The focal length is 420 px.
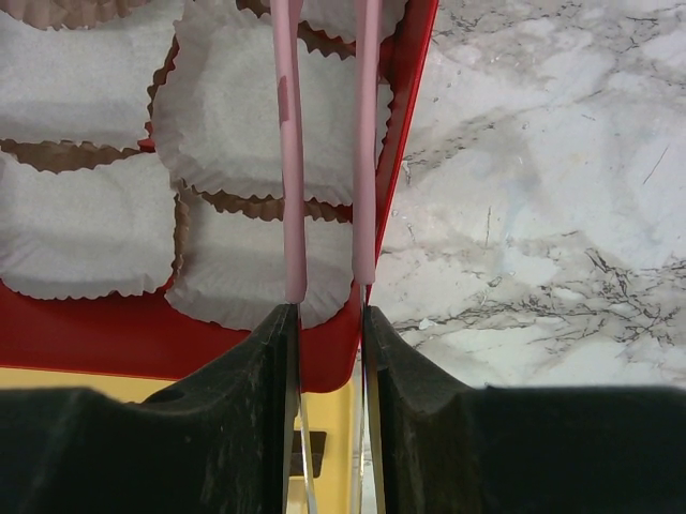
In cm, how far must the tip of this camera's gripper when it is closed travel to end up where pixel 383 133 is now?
7.2

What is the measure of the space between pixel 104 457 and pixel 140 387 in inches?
9.10

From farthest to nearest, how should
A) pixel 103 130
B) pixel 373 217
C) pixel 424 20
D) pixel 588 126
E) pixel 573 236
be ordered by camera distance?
pixel 573 236
pixel 588 126
pixel 103 130
pixel 373 217
pixel 424 20

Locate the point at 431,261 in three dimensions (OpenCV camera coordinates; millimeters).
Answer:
(44, 1, 216)

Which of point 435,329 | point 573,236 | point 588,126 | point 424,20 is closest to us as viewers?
point 424,20

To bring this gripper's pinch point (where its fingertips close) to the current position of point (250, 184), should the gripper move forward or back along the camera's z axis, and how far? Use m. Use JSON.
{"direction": "forward", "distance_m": 0.028}

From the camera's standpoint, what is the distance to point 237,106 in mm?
170

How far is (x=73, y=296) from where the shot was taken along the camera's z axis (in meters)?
0.185

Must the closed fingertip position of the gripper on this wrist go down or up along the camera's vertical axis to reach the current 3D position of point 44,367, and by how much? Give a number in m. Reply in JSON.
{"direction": "down", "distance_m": 0.020}

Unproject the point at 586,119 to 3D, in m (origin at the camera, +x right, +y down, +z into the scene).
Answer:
(0.108, -0.063, 0.187)

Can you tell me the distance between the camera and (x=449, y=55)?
172 millimetres

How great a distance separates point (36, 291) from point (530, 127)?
0.237 metres

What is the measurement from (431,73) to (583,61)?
0.214 feet

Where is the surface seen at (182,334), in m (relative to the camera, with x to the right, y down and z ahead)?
(-0.072, 0.033, 0.185)

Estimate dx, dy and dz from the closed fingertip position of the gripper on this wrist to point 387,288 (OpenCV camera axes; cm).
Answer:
(2.7, -0.4, 7.3)

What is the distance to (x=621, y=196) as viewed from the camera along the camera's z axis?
0.676ft

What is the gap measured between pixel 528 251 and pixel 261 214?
0.139 m

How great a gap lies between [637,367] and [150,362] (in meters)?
0.279

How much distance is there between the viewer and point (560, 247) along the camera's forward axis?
8.56 inches

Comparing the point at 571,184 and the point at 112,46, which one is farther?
the point at 571,184

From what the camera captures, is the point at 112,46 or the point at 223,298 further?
the point at 223,298

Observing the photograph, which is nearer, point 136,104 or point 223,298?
point 136,104

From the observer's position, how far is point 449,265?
218 millimetres

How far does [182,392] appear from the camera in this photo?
73mm

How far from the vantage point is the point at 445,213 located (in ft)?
0.670

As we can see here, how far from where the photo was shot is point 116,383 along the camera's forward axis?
0.236 m

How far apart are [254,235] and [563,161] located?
0.149m
